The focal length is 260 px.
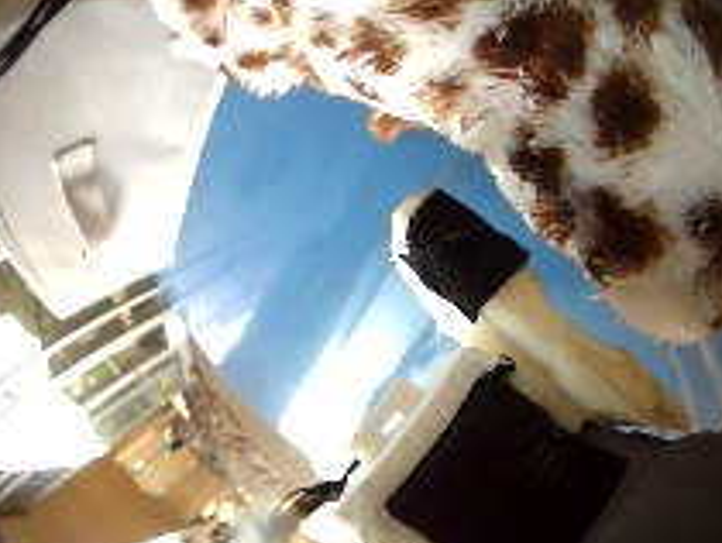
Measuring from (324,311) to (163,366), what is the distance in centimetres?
391.0

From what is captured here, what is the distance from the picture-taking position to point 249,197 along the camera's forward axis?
162 millimetres

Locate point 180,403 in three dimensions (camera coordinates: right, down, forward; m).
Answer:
(-3.708, 2.700, 4.225)

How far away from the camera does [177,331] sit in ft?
8.454

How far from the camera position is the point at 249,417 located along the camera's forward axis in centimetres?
288.5

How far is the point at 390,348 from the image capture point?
152 mm

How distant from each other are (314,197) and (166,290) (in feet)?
1.216

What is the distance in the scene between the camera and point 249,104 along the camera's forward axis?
0.130 m

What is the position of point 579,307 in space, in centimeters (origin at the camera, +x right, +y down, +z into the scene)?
(9.0, 1.3, 8.8)

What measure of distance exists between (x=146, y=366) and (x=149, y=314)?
898 mm

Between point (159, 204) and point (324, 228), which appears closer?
point (324, 228)

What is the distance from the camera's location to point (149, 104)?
10.2 cm

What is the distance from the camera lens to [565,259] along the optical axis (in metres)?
0.085

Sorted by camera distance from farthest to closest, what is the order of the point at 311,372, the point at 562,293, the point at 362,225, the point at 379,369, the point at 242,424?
the point at 242,424
the point at 311,372
the point at 379,369
the point at 362,225
the point at 562,293

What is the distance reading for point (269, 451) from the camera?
3209mm

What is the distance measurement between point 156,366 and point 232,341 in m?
3.664

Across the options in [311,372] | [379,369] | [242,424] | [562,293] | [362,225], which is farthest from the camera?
[242,424]

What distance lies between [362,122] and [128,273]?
0.967ft

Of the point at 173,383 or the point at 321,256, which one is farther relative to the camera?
the point at 173,383

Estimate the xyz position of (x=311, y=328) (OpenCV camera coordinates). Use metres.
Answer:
(-0.036, 0.041, 0.183)

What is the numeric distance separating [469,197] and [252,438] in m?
4.506

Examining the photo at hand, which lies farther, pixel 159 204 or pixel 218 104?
pixel 159 204

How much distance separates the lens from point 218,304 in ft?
0.844
